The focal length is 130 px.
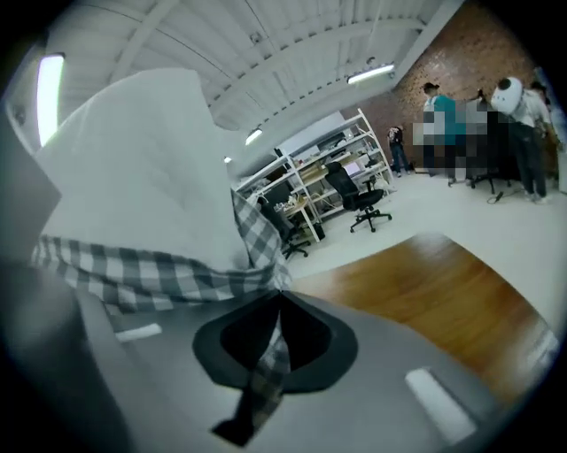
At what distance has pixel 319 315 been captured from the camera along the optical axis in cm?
7.6
